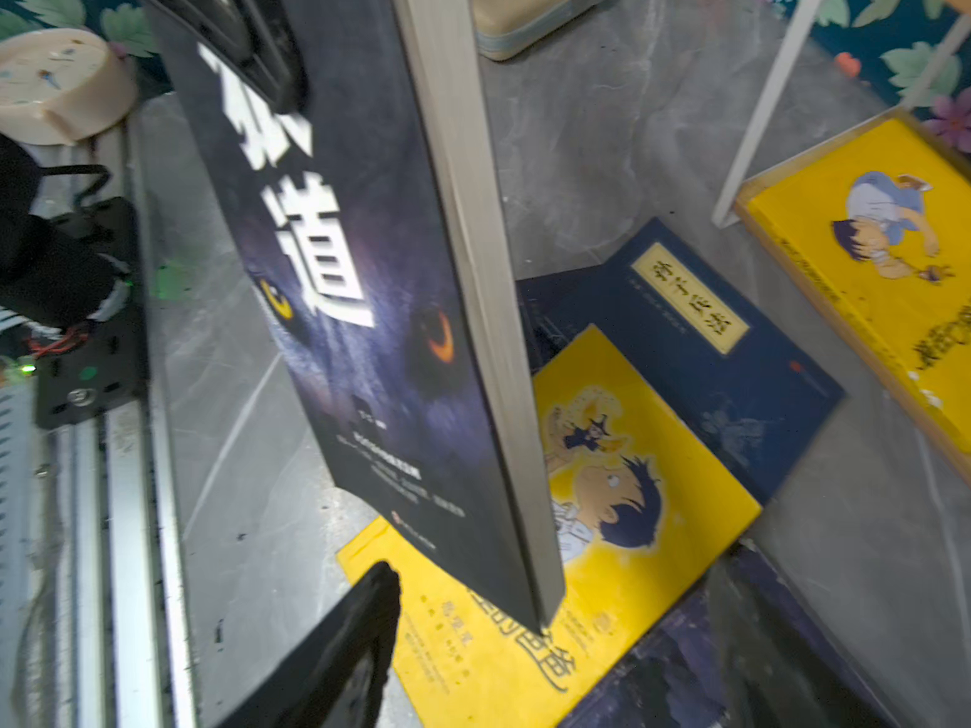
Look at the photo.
[request] right or left: to end up in the horizontal centre of the frame, which way does the yellow label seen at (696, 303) move?
[reply] Left
[request] Looking at the picture, are the fingertips to the right or to the left of the yellow book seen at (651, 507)?
[reply] Left
[request] To be placed on the yellow label, does the yellow book have to go down or up in the frame?
[reply] Up
